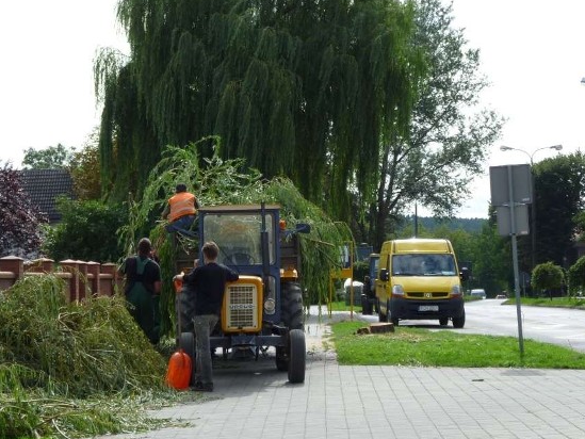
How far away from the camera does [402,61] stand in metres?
25.2

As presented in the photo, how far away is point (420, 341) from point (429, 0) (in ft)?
120

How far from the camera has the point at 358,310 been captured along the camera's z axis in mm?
52770

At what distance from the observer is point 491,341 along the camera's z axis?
22832 mm

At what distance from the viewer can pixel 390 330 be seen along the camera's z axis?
26.1 meters

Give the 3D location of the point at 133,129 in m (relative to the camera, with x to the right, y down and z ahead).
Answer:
(-3.27, -1.85, 26.19)

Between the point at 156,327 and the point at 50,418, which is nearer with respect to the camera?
the point at 50,418

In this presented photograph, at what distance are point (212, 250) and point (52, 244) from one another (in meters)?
18.7

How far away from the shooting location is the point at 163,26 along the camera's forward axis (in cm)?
2517

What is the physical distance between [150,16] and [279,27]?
269cm

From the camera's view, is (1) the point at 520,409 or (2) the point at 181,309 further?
(2) the point at 181,309

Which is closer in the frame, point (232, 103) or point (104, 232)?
point (232, 103)

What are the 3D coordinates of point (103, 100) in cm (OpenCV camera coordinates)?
(-390, -246, 2632)

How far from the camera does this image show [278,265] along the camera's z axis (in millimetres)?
17267

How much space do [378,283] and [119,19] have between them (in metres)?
14.2

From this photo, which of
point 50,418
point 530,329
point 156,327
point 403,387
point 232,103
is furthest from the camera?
point 530,329

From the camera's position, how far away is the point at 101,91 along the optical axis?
1038 inches

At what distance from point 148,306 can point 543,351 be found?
20.0ft

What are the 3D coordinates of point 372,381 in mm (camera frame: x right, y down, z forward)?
(986, 2005, 15712)

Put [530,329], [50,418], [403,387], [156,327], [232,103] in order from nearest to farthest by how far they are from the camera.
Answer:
1. [50,418]
2. [403,387]
3. [156,327]
4. [232,103]
5. [530,329]

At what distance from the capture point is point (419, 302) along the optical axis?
33.4 m

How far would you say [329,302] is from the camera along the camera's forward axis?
21350 millimetres

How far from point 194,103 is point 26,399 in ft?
48.7
